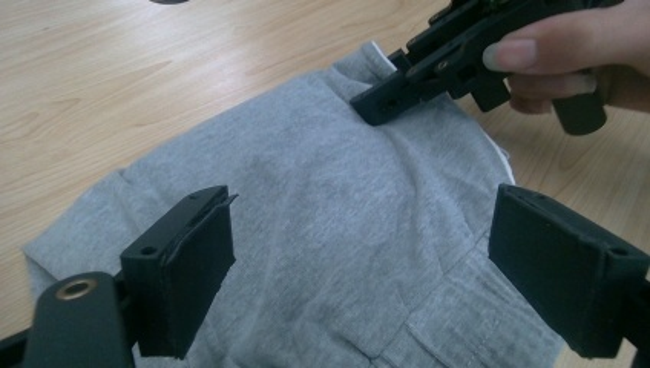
Q: I'd like the distance from the camera to point (x=541, y=269).
A: ~7.5 cm
Q: Point (x=521, y=172) or point (x=388, y=158): which one is nearer the camera?
A: point (x=388, y=158)
Q: How far is point (x=190, y=124) to point (x=521, y=172)?
A: ~23.1 cm
